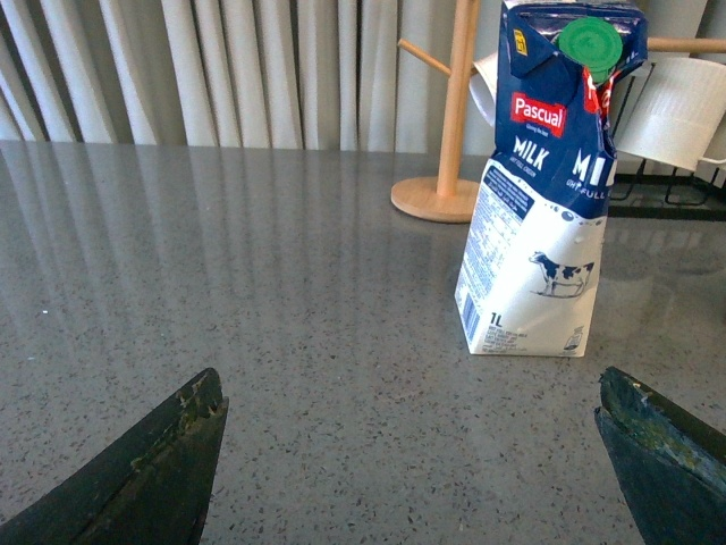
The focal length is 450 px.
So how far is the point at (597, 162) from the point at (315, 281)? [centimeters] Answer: 22.6 cm
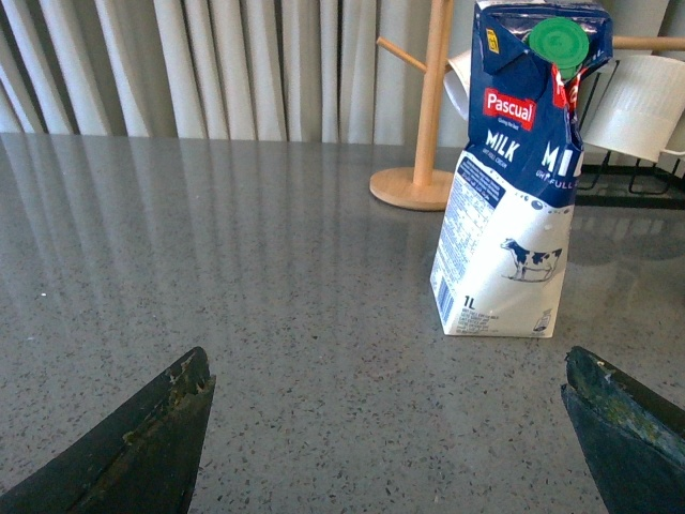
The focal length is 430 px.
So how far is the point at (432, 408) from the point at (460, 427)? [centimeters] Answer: 1.8 cm
